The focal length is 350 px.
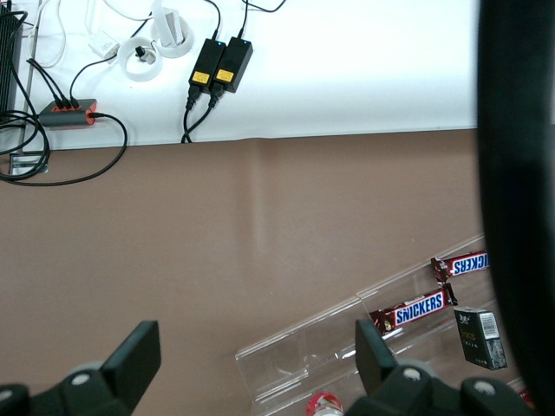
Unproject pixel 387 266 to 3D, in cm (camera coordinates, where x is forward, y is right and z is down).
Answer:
(58.4, 17.7, 10.4)

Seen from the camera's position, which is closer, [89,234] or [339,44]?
[89,234]

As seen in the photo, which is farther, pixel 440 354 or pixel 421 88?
pixel 421 88

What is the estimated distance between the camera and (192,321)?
0.561 metres

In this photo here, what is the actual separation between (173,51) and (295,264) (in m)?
0.477

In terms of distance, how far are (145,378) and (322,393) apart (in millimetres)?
409

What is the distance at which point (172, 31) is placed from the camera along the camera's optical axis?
0.662 m

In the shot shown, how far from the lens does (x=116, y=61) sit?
68.2 centimetres

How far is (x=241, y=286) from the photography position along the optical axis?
1.888ft

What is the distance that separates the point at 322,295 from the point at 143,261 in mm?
308

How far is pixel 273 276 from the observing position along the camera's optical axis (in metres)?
0.580

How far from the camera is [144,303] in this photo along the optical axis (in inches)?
22.42

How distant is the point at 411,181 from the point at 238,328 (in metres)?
0.400

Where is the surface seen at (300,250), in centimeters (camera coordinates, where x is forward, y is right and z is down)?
(59.4, 3.0, 7.7)

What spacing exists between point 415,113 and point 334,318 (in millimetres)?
418

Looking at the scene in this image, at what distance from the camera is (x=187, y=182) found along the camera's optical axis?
0.635 m

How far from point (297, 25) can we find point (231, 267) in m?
0.508

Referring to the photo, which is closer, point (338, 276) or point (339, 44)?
point (338, 276)

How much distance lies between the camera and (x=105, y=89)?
0.670 m

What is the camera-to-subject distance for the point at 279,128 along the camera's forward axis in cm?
67.1

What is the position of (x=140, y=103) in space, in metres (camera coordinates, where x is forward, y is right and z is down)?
(0.663, -0.272, -0.196)
